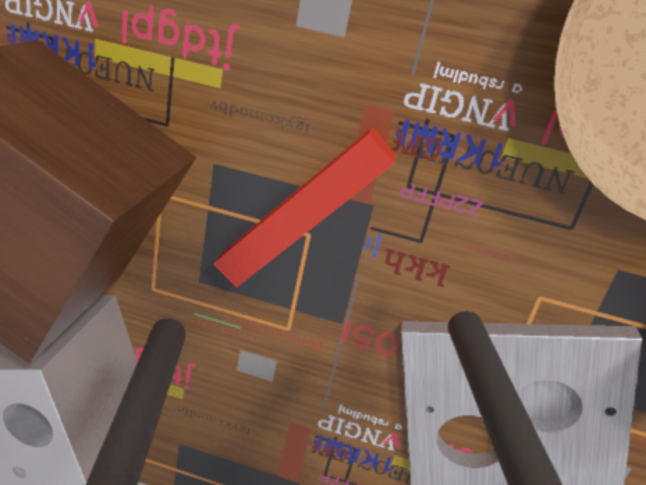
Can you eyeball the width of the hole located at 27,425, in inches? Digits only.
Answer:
1.0
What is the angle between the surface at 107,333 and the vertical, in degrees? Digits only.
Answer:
0
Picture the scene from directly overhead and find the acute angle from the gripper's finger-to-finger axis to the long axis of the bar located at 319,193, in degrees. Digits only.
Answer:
42
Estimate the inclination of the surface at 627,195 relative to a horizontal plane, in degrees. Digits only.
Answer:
70
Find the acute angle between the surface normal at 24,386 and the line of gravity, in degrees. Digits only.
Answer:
0
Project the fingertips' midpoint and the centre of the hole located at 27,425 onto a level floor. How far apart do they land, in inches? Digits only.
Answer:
6.8
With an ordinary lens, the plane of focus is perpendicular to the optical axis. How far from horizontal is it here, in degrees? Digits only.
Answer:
28
